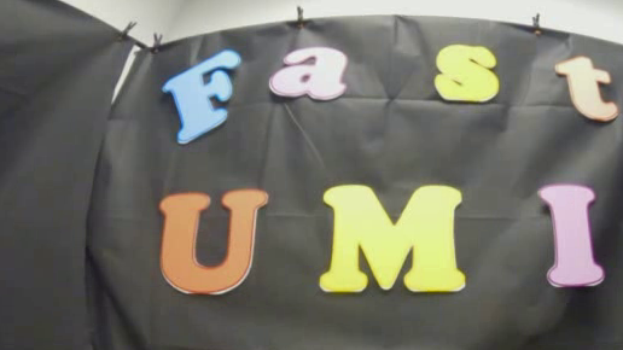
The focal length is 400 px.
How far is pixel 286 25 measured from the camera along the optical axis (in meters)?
1.373

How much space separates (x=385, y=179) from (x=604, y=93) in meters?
0.788

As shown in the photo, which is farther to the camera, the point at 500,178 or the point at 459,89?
the point at 459,89

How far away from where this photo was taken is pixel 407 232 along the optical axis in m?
0.933

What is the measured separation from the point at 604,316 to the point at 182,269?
3.649 feet

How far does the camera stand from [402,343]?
0.801 m

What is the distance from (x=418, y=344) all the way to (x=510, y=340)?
8.72 inches

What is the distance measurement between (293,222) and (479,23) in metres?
0.998

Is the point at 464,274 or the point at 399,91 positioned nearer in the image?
the point at 464,274

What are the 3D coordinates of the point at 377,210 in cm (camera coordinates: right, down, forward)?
(16.4, 10.2, 97.8)

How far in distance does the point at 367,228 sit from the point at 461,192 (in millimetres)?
264

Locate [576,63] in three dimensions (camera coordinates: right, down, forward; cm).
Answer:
(81.1, -50.8, 107.5)

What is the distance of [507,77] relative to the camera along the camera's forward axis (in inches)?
43.40

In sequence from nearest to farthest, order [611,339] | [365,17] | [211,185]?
[611,339] < [211,185] < [365,17]

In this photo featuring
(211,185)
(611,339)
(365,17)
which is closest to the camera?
(611,339)

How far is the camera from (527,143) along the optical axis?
3.226 feet

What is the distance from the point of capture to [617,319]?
70.9 cm

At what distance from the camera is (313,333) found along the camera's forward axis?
2.802 feet

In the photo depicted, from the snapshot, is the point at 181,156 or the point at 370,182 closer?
the point at 370,182

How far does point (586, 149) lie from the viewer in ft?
3.046

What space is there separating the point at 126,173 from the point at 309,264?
694mm

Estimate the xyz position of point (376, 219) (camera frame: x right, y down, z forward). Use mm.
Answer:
(159, 125, 967)

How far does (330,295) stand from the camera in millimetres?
895
